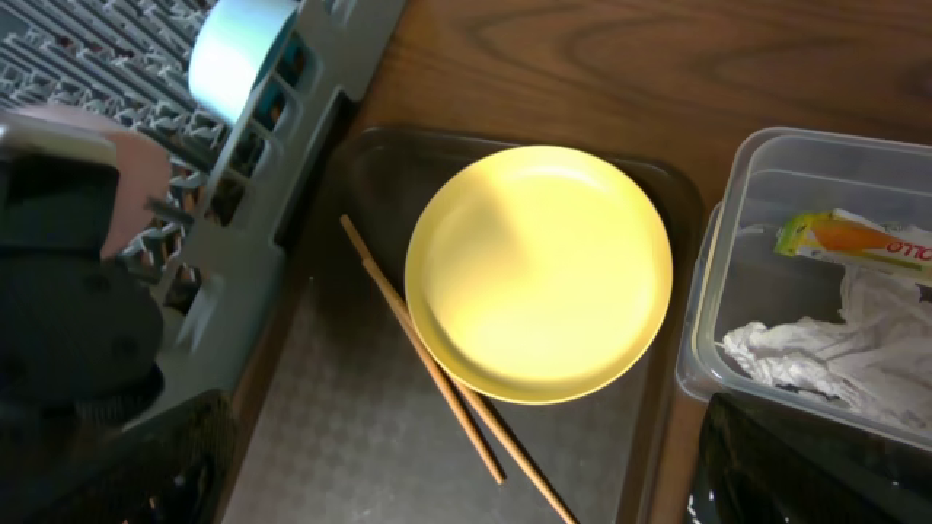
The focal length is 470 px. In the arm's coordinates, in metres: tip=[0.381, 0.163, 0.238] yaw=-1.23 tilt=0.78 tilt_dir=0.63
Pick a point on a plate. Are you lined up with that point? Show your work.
Plate: at (539, 264)
Spot straight below the gripper: (557, 419)
Offset right in the picture ≈ -0.008 m
Offset up in the picture ≈ 0.109 m
Picture right, in the arm's axes = (cos(yaw), sin(yaw)) = (cos(-1.23), sin(-1.23)) = (0.334, -0.942)
Picture up, in the arm's axes = (-sin(yaw), cos(yaw)) = (0.942, 0.334)
Move = offset right × picture right + offset up × picture up = -0.008 × (0.334, -0.942) + 0.109 × (0.942, 0.334) = (0.100, 0.044) m
Goal = tip + move = (0.381, 0.163) + (0.100, 0.044) = (0.481, 0.207) m
Distance to move = √(0.100² + 0.044²) = 0.109 m
Lined up (within 0.02 m)? 0.109 ≥ 0.02, so no
